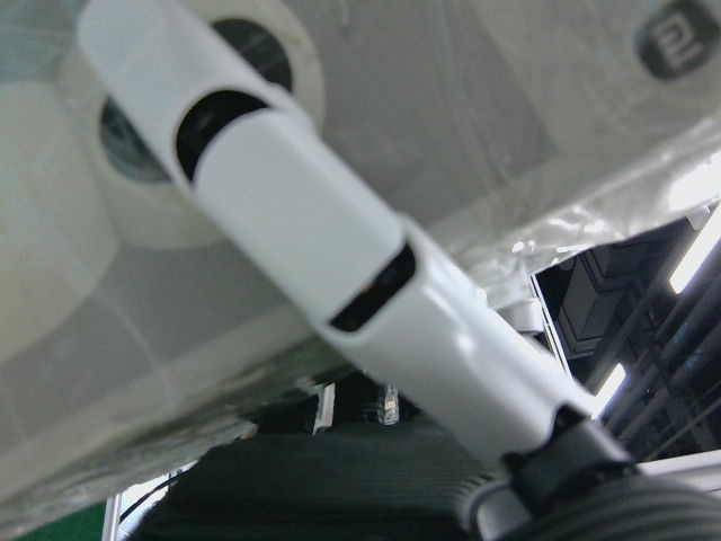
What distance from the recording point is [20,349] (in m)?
0.11

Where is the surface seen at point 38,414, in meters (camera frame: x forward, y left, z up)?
(0.110, 0.068, -0.029)

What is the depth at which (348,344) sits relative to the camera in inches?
3.07

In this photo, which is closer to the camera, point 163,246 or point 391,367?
point 391,367

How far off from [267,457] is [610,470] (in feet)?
0.18

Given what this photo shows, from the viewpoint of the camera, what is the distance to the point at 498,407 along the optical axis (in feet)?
0.25

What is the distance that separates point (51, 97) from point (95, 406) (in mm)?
65

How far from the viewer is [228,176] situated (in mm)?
76

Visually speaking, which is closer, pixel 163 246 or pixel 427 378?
pixel 427 378

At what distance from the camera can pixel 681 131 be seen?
0.09 metres

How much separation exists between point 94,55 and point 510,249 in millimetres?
81

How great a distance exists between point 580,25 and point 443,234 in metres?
0.04

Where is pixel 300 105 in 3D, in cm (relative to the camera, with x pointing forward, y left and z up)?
(9.6, 1.1, 3.1)

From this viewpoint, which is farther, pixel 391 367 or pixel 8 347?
pixel 8 347

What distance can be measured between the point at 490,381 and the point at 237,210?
0.147 ft

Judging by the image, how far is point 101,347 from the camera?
0.11m

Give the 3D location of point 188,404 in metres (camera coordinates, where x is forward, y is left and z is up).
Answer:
(0.104, 0.035, -0.026)

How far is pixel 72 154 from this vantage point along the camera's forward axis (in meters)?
0.11

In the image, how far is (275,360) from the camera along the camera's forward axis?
10.3 centimetres

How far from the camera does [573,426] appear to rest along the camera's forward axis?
0.08 meters
